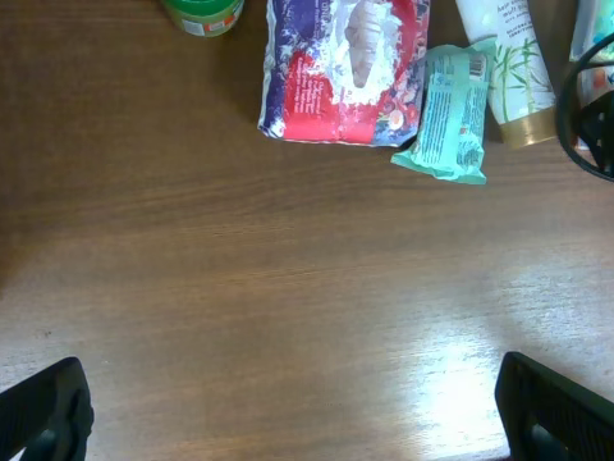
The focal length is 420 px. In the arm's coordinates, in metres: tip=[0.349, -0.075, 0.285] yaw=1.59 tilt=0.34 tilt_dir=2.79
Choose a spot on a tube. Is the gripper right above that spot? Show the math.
Tube: pixel (519, 95)
Spot straight below the gripper: (254, 223)
Error right in the picture ≈ 0.225 m
Error up in the picture ≈ 0.115 m
Picture right, in the arm's axes = (cos(yaw), sin(yaw)) = (cos(1.59), sin(1.59)) = (-0.019, 1.000)
Picture up, in the arm's axes = (-sin(yaw), cos(yaw)) = (-1.000, -0.019)
Move = error right × picture right + error up × picture up = 0.225 × (-0.019, 1.000) + 0.115 × (-1.000, -0.019) = (-0.119, 0.223) m
Goal = tip + move = (0.349, -0.075) + (-0.119, 0.223) = (0.230, 0.148) m
Length of the move = √((-0.119)² + 0.223²) = 0.253 m
Lined up (within 0.02 m)? 0.253 ≥ 0.02, so no
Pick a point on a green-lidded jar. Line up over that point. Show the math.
Green-lidded jar: pixel (205, 18)
Spot straight below the gripper: (254, 223)
Error right in the picture ≈ -0.036 m
Error up in the picture ≈ 0.156 m
Picture right, in the arm's axes = (cos(yaw), sin(yaw)) = (cos(1.59), sin(1.59)) = (-0.019, 1.000)
Picture up, in the arm's axes = (-sin(yaw), cos(yaw)) = (-1.000, -0.019)
Move = error right × picture right + error up × picture up = -0.036 × (-0.019, 1.000) + 0.156 × (-1.000, -0.019) = (-0.155, -0.039) m
Goal = tip + move = (0.349, -0.075) + (-0.155, -0.039) = (0.194, -0.114) m
Length of the move = √((-0.155)² + (-0.039)²) = 0.160 m
Already lined up (within 0.02 m)? 0.160 ≥ 0.02, so no
